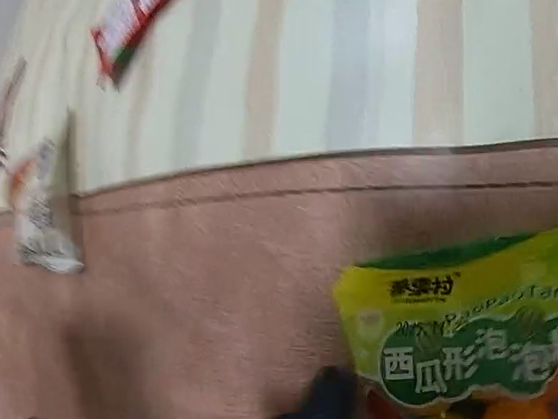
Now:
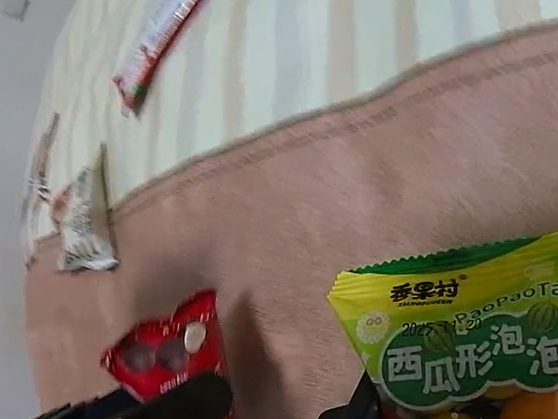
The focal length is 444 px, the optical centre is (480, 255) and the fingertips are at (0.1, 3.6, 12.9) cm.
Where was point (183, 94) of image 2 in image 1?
[184, 73]
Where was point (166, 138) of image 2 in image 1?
[156, 128]
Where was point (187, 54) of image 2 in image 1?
[193, 16]
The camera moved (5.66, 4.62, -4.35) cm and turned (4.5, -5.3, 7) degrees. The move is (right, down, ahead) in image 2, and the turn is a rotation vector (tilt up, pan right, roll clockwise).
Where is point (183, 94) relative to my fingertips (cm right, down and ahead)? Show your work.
In image 1: (184, 73)
Lens distortion: too large to triangulate
Depth by eye ≈ 21.7 cm
Right of the camera ≈ -18.5 cm
Down from the camera ≈ -10.0 cm
Offset = (right, down, depth) - fingertips = (-18.5, -10.0, 21.7) - (0.1, 3.6, 12.9) = (-18.6, -13.6, 8.8) cm
Between the fingers? no
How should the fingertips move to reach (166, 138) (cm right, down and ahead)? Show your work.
In image 1: (156, 128)
Lens distortion: too large to triangulate
Depth by eye ≈ 22.3 cm
Right of the camera ≈ -20.0 cm
Down from the camera ≈ -7.4 cm
Offset = (right, down, depth) - fingertips = (-20.0, -7.4, 22.3) - (0.1, 3.6, 12.9) = (-20.1, -11.0, 9.4) cm
Between the fingers? no
